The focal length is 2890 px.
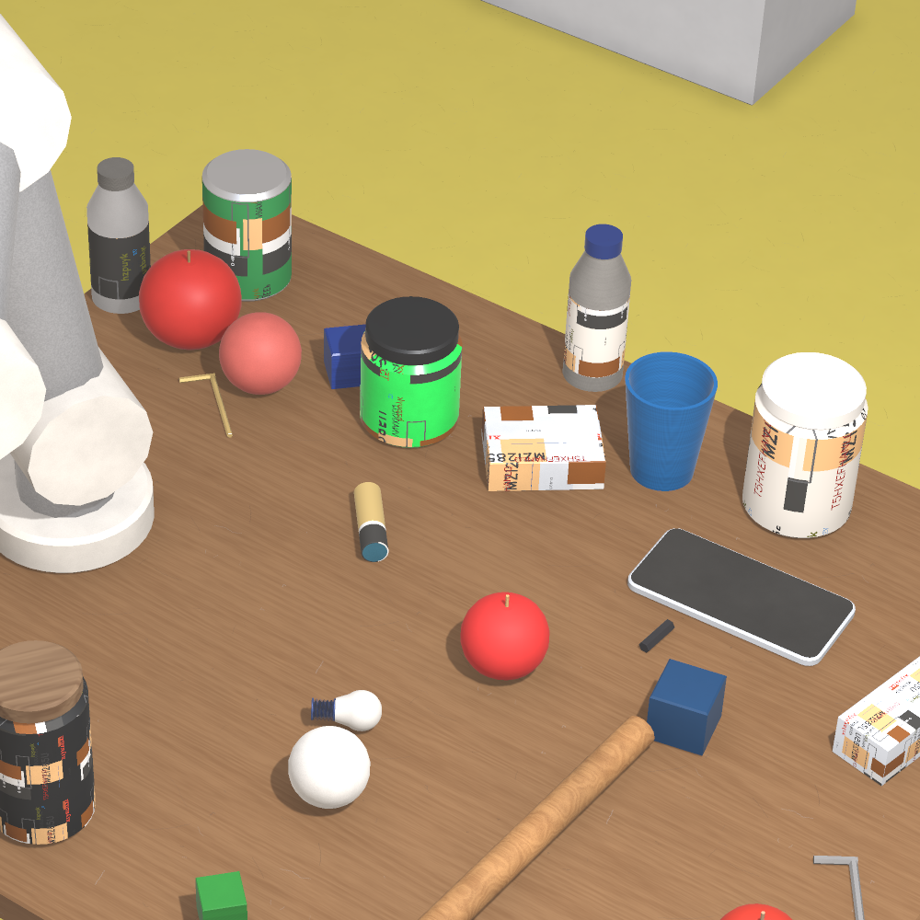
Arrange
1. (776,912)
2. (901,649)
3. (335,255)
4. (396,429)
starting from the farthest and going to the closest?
(335,255) > (396,429) > (901,649) > (776,912)

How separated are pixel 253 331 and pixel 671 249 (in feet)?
5.17

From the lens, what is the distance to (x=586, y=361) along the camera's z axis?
92.51 inches

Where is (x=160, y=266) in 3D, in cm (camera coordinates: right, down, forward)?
(-24.4, -15.8, 235.8)

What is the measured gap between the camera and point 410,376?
2.25 m

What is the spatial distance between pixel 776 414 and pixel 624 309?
20.5 centimetres

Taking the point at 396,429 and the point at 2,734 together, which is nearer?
the point at 2,734

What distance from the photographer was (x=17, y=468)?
2175mm

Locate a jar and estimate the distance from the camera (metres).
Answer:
[44, 743], 1.904 metres

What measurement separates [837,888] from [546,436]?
1.563ft

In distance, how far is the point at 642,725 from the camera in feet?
6.71

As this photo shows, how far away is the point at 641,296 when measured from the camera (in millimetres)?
3730

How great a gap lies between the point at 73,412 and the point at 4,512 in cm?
13.1

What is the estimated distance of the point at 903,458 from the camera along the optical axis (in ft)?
11.49

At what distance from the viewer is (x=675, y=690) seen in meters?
2.05

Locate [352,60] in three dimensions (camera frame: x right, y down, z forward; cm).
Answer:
(-15.3, -57.1, 413.1)

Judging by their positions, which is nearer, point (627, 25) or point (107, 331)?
point (107, 331)

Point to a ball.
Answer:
[328, 767]

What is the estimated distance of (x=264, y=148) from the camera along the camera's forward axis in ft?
12.97
